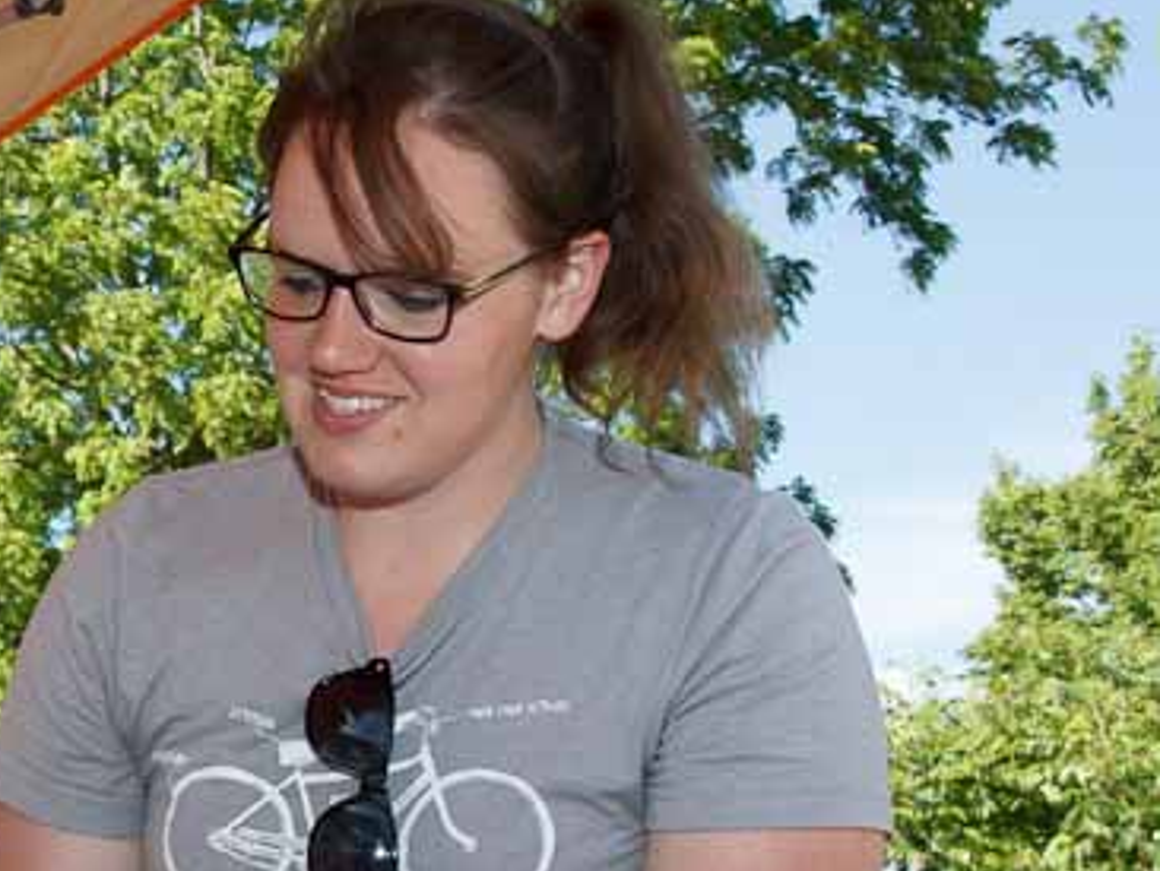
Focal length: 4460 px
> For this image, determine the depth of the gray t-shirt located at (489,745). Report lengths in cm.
approximately 211.2 cm
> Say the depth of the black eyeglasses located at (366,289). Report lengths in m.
approximately 2.094 m
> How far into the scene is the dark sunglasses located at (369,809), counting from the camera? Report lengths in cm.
approximately 209.4 cm
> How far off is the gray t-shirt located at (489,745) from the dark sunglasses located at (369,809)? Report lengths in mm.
approximately 68 mm
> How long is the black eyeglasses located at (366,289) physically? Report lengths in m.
approximately 0.149 m
